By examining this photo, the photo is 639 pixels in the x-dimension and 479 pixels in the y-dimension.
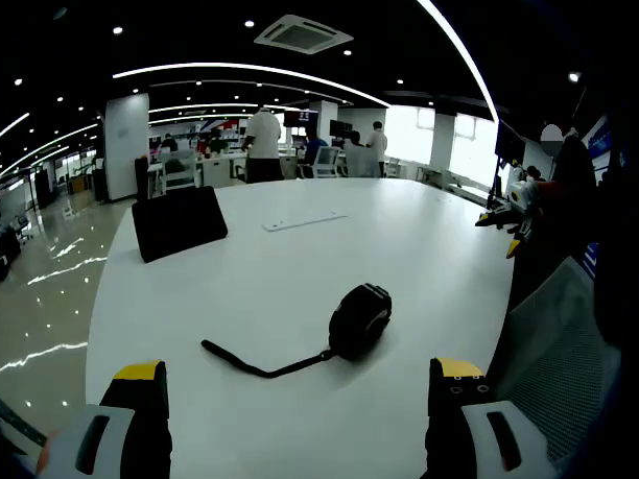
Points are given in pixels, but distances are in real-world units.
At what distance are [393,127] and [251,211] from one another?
21.163 ft

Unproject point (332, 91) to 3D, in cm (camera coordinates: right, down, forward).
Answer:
(40.1, -406.5, 508.5)

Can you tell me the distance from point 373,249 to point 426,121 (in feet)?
19.986

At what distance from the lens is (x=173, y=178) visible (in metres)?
2.437

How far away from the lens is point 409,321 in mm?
317

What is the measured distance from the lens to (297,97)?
19.311 ft

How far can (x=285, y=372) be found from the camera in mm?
226

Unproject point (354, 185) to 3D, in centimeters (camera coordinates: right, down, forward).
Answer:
(19.7, -30.6, 121.1)

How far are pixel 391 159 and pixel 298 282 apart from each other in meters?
6.011

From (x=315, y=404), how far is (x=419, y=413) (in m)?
0.124

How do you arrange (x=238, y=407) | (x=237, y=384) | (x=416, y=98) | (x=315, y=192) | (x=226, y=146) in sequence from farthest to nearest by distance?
1. (x=416, y=98)
2. (x=226, y=146)
3. (x=315, y=192)
4. (x=237, y=384)
5. (x=238, y=407)

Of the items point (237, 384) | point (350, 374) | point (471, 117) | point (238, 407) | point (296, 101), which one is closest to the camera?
point (238, 407)

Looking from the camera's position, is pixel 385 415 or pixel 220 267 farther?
pixel 220 267

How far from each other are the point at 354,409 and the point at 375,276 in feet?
0.894

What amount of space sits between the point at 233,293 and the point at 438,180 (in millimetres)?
5353

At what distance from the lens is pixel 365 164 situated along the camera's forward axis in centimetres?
228.1

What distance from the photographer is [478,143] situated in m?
3.988

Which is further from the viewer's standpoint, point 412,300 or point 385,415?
point 412,300

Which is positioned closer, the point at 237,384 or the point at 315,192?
the point at 237,384

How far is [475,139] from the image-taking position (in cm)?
402.5

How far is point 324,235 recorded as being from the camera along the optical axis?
0.573 meters

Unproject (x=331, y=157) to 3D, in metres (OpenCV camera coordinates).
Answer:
(0.178, -1.184, 3.029)

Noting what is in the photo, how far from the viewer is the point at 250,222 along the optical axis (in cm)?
61.1
